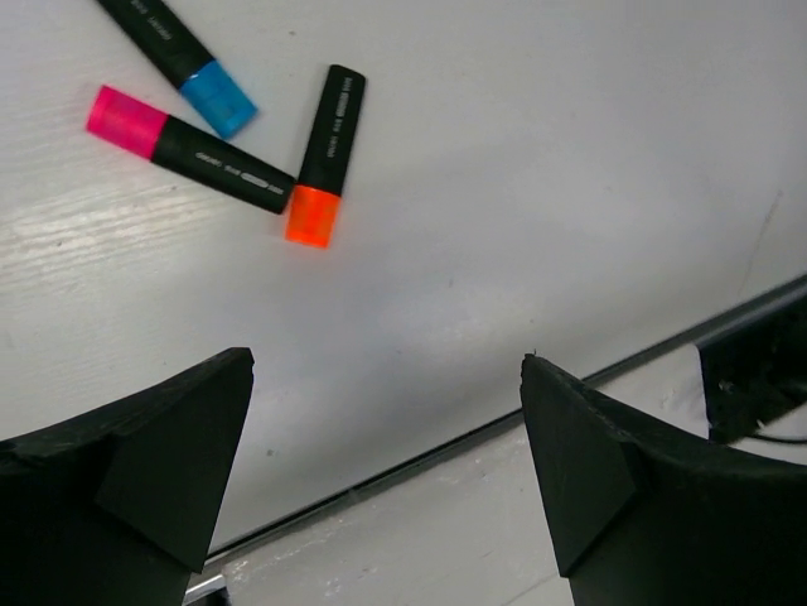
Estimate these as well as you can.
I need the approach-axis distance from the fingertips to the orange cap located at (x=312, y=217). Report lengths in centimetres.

13.8 cm

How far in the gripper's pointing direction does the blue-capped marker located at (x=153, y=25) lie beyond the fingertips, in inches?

7.1 in

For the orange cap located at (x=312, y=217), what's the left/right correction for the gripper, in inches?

left: 1.9 in

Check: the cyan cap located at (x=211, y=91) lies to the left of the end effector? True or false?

true

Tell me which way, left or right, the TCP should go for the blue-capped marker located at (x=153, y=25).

left

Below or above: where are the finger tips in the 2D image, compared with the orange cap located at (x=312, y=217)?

below

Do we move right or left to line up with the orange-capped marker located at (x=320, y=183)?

left

